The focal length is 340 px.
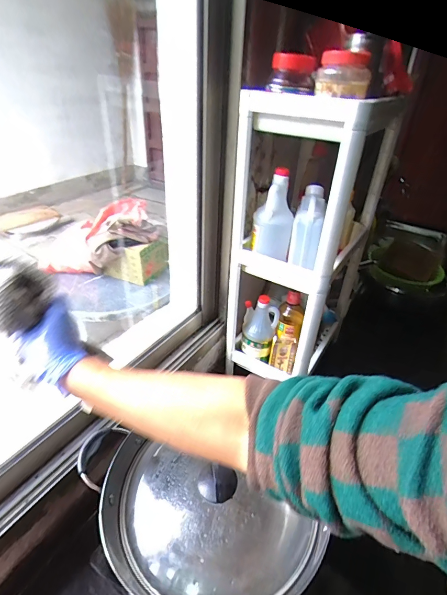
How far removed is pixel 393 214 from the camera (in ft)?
7.072

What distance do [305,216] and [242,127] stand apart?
8.04 inches

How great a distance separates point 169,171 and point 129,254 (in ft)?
3.688

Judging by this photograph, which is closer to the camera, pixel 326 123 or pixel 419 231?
pixel 326 123

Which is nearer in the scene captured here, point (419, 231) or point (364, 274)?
point (364, 274)

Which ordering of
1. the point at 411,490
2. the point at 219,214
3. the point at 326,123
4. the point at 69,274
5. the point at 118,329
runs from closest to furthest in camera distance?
the point at 411,490 < the point at 326,123 < the point at 219,214 < the point at 69,274 < the point at 118,329

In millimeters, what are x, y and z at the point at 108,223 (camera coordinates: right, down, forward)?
(-627, -403, 1849)

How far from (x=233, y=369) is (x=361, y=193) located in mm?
619

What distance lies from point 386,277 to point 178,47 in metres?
0.979

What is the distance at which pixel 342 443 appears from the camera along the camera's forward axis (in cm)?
23.8

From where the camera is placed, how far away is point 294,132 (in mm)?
589

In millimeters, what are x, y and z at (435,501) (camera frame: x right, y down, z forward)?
(122, 118, 196)

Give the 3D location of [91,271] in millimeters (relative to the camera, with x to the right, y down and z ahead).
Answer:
(-739, -148, 1910)

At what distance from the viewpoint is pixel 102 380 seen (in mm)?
373

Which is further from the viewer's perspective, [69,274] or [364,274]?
[69,274]

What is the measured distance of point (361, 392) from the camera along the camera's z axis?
259 mm

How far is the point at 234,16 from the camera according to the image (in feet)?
1.824

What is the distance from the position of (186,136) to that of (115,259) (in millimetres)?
1225

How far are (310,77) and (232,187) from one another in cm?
23.0

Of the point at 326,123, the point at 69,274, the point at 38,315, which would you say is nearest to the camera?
the point at 38,315

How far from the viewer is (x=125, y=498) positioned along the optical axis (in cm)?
53.1

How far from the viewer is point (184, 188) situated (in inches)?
29.72

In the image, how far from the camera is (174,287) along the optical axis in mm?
968
